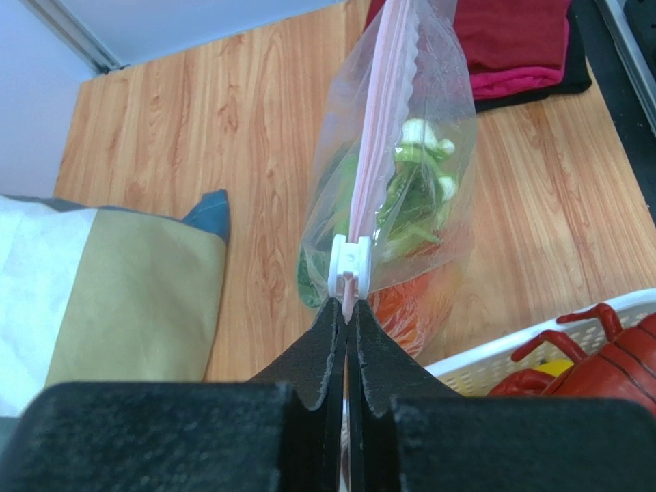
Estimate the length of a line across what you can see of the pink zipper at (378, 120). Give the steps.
Actual span: about 1.3 cm
Edge pixels: (364, 118), (402, 124)
Span in pixels = sqrt((402 - 364)^2 + (124 - 118)^2) = 38 px
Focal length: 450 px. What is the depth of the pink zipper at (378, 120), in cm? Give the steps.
Depth = focal length * actual span / span in pixels = 450 * 1.3 / 38 = 15.4 cm
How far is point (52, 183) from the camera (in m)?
0.623
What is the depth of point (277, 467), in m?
0.032
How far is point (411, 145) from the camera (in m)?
0.159
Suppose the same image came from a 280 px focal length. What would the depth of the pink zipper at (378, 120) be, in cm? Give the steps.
Depth = focal length * actual span / span in pixels = 280 * 1.3 / 38 = 9.6 cm
